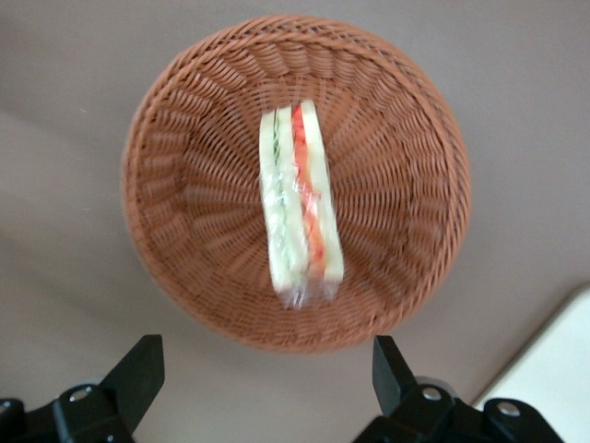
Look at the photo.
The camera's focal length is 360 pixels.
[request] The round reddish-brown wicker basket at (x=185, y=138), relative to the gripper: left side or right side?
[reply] Left
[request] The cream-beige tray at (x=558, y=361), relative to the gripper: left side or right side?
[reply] Right
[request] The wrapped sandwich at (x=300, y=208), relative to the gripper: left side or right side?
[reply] Right
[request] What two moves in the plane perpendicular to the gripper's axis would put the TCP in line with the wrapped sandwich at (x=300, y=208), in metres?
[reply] Right by 0.014 metres, up by 0.050 metres
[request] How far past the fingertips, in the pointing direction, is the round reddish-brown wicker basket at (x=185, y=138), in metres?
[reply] Approximately 0.182 metres
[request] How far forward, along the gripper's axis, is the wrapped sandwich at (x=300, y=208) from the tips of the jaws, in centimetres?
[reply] Approximately 9.7 centimetres
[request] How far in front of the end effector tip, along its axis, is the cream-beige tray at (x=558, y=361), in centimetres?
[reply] Approximately 21.1 centimetres
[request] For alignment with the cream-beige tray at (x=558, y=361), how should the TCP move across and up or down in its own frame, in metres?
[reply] Right by 0.304 metres, down by 0.135 metres
